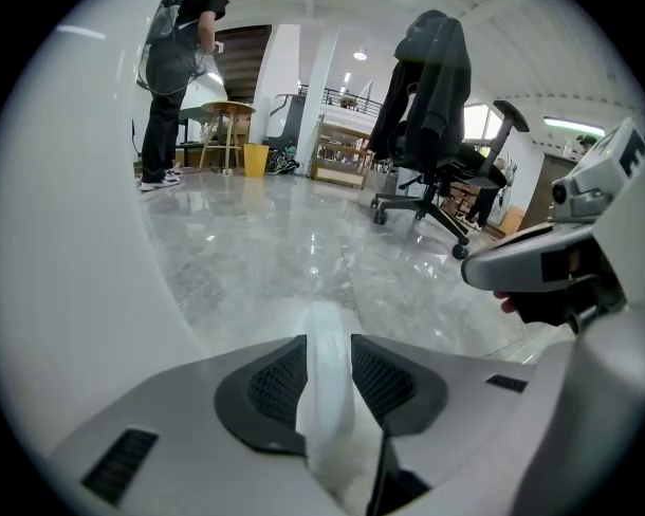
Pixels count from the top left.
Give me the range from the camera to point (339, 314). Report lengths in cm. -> 23.0 centimeters.
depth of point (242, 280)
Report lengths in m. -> 0.253 meters.
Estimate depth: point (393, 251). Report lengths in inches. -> 18.4 inches.
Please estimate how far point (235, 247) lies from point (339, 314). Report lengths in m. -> 0.261 meters.
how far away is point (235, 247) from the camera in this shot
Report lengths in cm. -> 32.8 centimeters.
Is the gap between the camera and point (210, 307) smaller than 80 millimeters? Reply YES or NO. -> NO.
